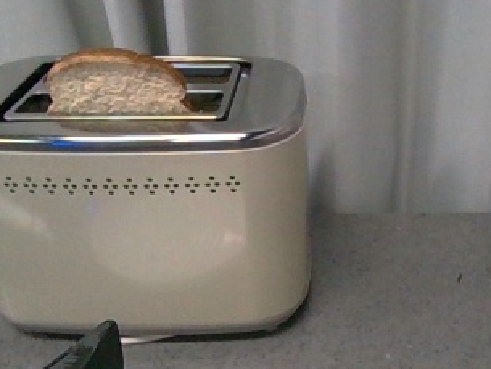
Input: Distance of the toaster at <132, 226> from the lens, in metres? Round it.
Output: The toaster at <132, 226> has a depth from the camera of 0.44m.
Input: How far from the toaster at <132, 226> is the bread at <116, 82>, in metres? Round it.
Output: A straight line from the bread at <116, 82> to the toaster at <132, 226> would be 0.10m long.
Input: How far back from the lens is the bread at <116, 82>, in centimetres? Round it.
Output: The depth of the bread at <116, 82> is 42cm.
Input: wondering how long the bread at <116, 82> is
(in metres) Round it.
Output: The physical length of the bread at <116, 82> comes to roughly 0.09m.
